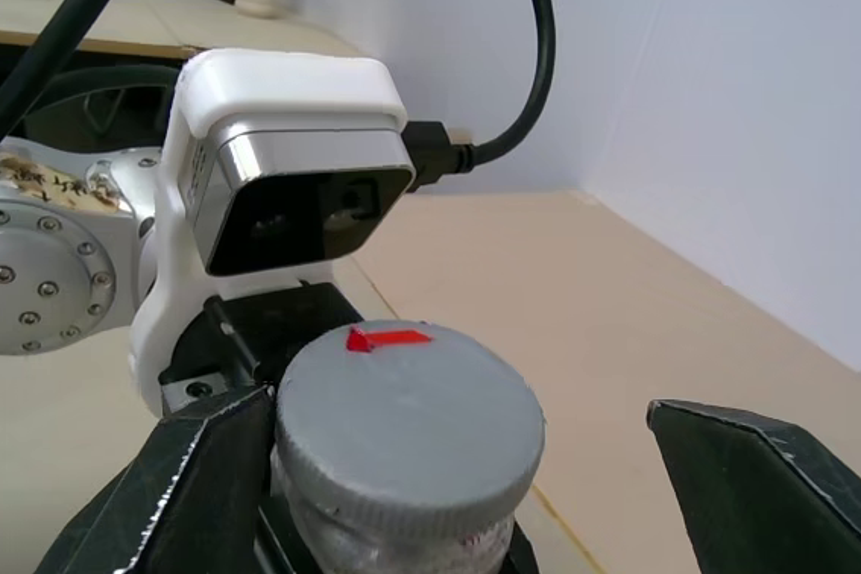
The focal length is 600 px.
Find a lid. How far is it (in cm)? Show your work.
Pixel: (406, 409)
Edge pixels: (276, 420), (543, 439)
Size in the image = √((543 - 276)² + (439 - 420)²) = 268 px
Physical size ≈ 4.4 cm
Distance from the camera = focal length · physical size / size in the image = 600 · 4.4 / 268 = 9.9 cm
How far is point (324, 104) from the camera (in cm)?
11.6
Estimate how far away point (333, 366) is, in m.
0.108
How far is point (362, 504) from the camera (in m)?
0.086
